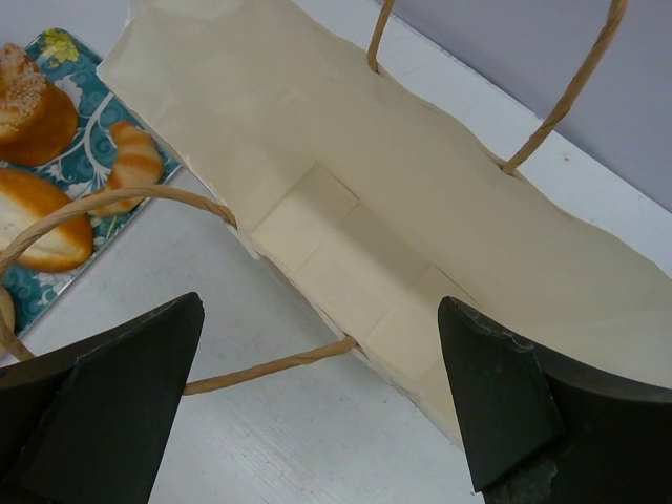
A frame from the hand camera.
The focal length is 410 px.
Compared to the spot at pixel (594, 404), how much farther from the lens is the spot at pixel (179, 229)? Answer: 42.4 centimeters.
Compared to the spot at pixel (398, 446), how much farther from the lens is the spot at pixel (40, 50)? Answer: 9.4 centimeters.
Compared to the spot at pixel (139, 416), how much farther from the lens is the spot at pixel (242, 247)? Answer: 37.7 centimeters.
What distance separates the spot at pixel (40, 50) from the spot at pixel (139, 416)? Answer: 62.4 centimeters.
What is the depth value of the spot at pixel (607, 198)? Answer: 48.9 centimeters.
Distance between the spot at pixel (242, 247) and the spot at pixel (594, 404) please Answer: 44.6 centimeters.
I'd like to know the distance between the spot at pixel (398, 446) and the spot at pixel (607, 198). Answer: 38.0 centimeters.
